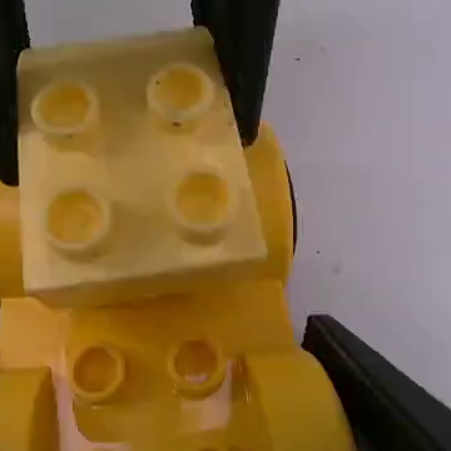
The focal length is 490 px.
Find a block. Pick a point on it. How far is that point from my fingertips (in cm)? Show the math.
Where the fingertips would meet: pixel (158, 346), depth: about 9.5 cm
Block: pixel (137, 201), depth: about 7.5 cm
Forward = object depth - fingertip depth = 7.5 - 9.5 = -2.0 cm
Right of the fingertips: about -0.3 cm
Down from the fingertips: about -3.0 cm
Total distance = sqrt(forward^2 + right^2 + down^2) = sqrt((-2.0)^2 + (-0.3)^2 + (-3.0)^2) = 3.6 cm
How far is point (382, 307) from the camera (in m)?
0.104
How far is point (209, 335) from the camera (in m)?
0.084
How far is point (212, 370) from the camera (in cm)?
8.2
